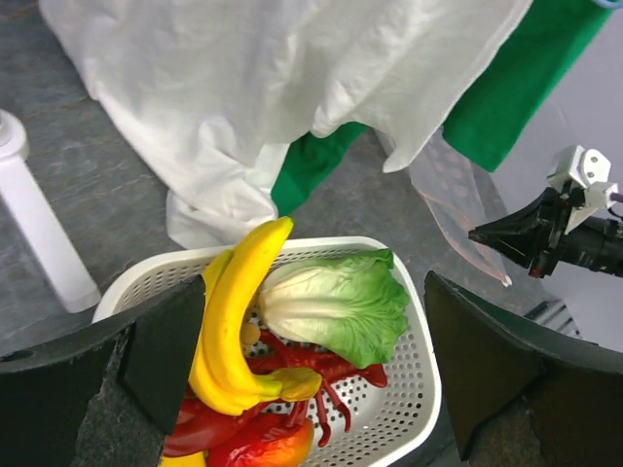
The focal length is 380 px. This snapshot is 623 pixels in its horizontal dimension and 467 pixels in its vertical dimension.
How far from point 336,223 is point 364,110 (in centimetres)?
22.9

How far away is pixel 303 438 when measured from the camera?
377 millimetres

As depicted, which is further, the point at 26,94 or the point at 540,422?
the point at 26,94

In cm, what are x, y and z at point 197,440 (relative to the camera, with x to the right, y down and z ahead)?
(-9.6, 16.4, 30.1)

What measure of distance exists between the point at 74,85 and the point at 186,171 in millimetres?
162

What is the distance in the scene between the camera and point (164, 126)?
444 mm

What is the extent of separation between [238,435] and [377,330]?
17.3 cm

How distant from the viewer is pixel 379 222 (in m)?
0.62

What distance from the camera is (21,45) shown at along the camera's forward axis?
417 millimetres

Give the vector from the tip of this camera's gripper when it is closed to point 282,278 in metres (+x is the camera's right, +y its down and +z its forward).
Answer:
(-0.034, 0.027, 0.252)

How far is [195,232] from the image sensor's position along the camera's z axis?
429 mm

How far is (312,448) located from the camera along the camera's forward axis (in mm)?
426

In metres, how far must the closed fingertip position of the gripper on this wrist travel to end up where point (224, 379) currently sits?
0.19

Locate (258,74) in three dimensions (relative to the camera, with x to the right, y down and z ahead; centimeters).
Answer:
(-5.2, -14.2, 33.4)

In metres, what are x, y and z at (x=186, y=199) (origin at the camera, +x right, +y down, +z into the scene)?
(-0.146, -0.039, 0.425)

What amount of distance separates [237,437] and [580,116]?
32.44 inches

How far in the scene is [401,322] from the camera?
440mm

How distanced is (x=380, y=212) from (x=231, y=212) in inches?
11.07

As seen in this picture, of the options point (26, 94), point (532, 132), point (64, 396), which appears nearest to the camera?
point (64, 396)

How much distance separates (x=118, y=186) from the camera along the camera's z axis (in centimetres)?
42.0

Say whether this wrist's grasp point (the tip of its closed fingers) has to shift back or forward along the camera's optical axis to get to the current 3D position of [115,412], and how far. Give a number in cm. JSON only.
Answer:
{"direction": "back", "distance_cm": 6.5}

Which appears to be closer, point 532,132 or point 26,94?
point 26,94

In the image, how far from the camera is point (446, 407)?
1.819ft

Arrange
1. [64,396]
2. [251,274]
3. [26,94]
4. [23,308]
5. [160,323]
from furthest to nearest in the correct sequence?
[26,94], [23,308], [251,274], [160,323], [64,396]

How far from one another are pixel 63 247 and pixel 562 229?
0.49m

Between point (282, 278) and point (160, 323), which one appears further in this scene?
point (282, 278)

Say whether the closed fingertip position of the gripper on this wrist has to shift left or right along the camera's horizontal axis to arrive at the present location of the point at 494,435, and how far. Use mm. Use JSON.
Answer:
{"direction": "right", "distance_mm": 44}
